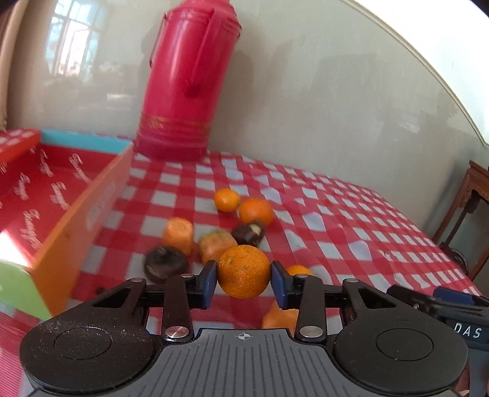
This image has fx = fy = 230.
**Question:** how far is it the box @ (61,182) to the smaller orange @ (226,200)
Reply in plain English.
**Answer:** Roughly 229 millimetres in a straight line.

**Question:** Could you estimate how far the box is from the camera? Reply in plain English.
**Answer:** 231 millimetres from the camera.

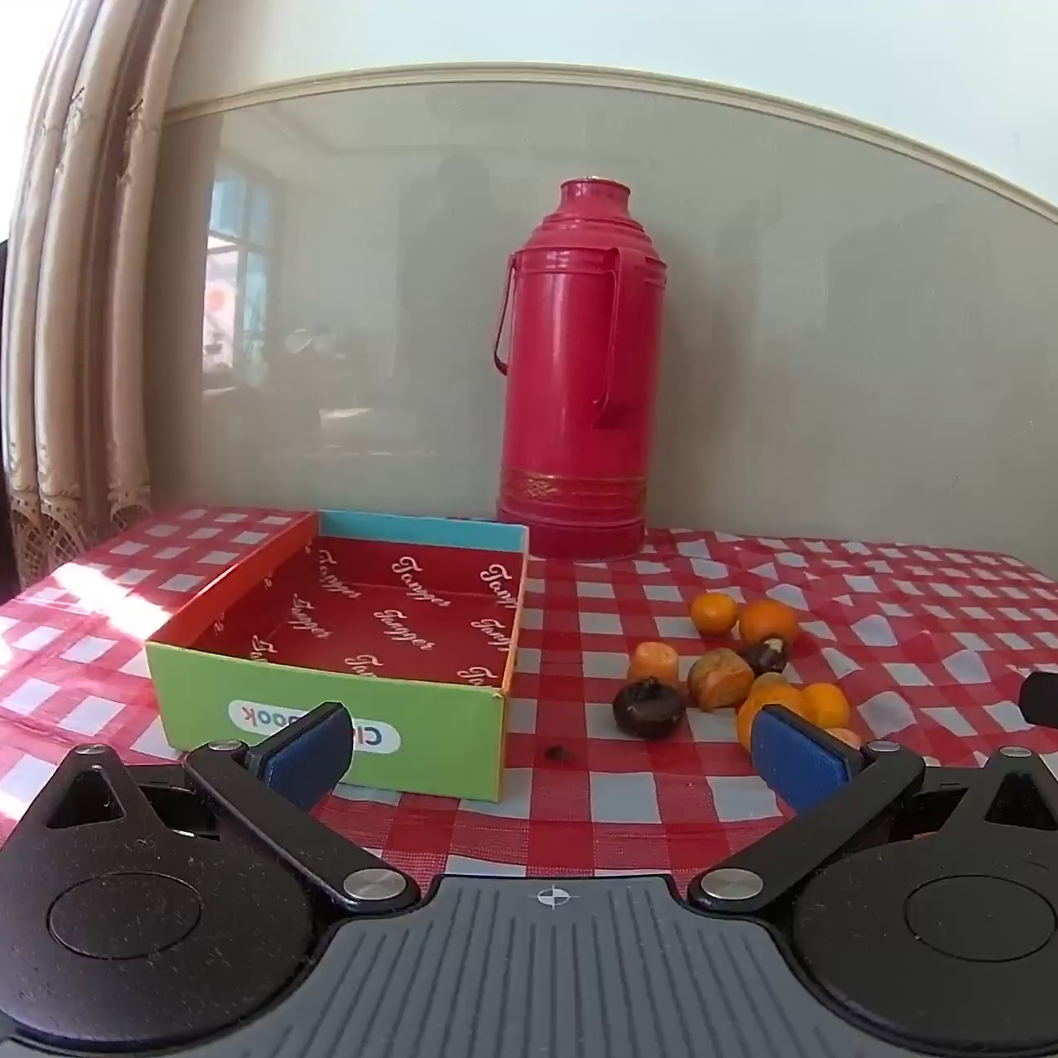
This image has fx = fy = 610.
**Question:** how far is it the smaller orange @ (714,611) to the cardboard box @ (384,615)
Reply in plain English.
**Answer:** Roughly 232 millimetres in a straight line.

**Question:** Could you estimate how far the smaller orange @ (714,611) is from the camera? Reply in plain English.
**Answer:** 421 millimetres from the camera.

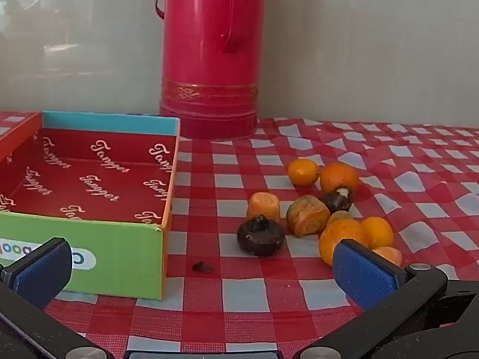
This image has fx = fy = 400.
**Question:** how far is it the dark round fruit @ (258,235) to the cardboard box @ (92,180)
Reply in plain English.
**Answer:** Roughly 195 millimetres in a straight line.

**Question:** Could you estimate how far the dark round fruit @ (258,235) is from the camera? Reply in plain English.
**Answer:** 298 millimetres from the camera.

